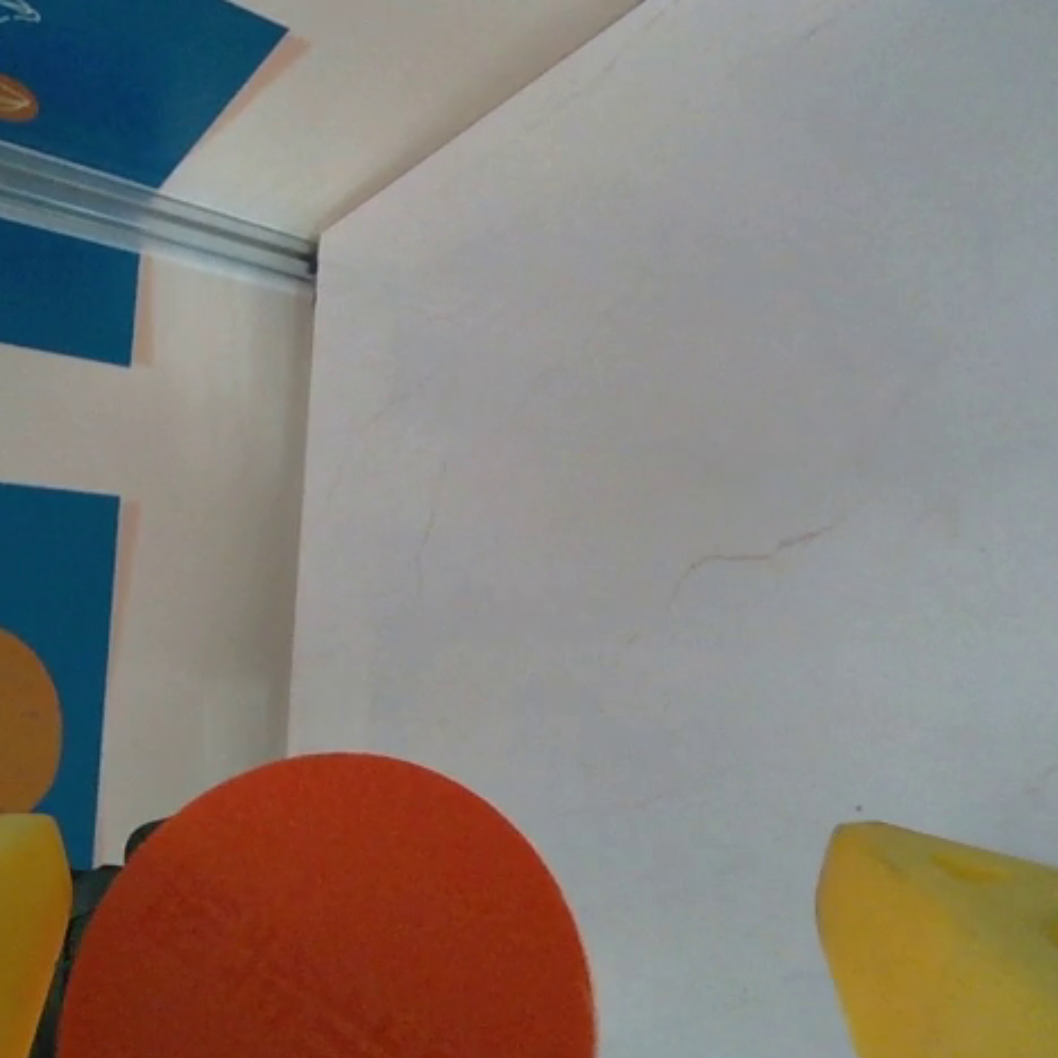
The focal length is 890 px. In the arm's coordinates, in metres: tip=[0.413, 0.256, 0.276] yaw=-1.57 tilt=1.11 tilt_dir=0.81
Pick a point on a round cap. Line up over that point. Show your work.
Round cap: at (322, 929)
Spot straight below the gripper: (443, 862)
Offset right in the picture ≈ -0.002 m
Offset up in the picture ≈ -0.006 m
Picture right, in the arm's axes = (cos(yaw), sin(yaw)) = (cos(-1.57), sin(-1.57)) = (0.001, -1.000)
Picture up, in the arm's axes = (-sin(yaw), cos(yaw)) = (1.000, 0.001)
Move = offset right * picture right + offset up * picture up = -0.002 * (0.001, -1.000) + (-0.006) * (1.000, 0.001) = (-0.006, 0.002) m
New position = tip + move = (0.413, 0.256) + (-0.006, 0.002) = (0.407, 0.258) m
Distance to move = sqrt((-0.006)^2 + 0.002^2) = 0.006 m
Lined up before the move (within 0.02 m)? 0.006 < 0.02, so yes
